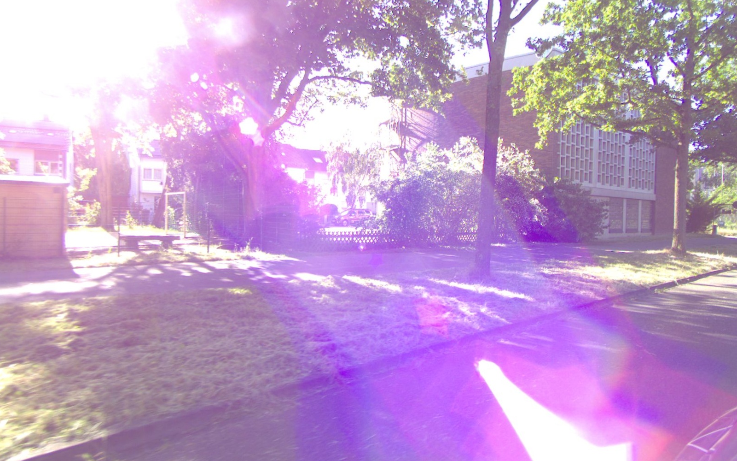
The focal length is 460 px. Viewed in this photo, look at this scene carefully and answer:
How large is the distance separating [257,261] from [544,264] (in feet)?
25.5

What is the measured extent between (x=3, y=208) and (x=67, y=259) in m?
2.01

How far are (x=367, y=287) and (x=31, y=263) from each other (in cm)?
753

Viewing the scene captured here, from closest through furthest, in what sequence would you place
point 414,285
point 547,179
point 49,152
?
point 414,285 → point 547,179 → point 49,152

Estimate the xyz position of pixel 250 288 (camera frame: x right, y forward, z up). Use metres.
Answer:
(-1.99, 7.54, -0.93)

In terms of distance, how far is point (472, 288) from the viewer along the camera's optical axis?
27.9ft

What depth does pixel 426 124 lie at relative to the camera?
105ft

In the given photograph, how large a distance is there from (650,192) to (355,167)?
28484 millimetres

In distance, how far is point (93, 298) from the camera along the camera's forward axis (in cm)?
623

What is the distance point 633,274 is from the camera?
11359mm

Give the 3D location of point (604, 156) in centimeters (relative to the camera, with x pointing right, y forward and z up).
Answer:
(1501, 3024, 460)

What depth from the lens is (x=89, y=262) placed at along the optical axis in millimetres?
9902

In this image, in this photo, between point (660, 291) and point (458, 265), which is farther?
point (458, 265)

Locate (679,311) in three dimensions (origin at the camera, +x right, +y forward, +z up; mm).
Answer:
(5125, 8017, -1276)

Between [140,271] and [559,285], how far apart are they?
852cm

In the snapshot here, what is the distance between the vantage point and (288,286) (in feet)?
26.1

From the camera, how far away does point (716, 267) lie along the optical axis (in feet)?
47.9

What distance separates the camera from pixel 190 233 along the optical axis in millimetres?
22442

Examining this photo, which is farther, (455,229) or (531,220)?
(531,220)

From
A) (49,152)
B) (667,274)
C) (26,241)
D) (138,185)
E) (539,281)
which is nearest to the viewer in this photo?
(539,281)

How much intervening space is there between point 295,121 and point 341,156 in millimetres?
35091

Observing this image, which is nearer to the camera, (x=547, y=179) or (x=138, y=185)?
(x=547, y=179)

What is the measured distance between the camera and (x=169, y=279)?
28.0 ft
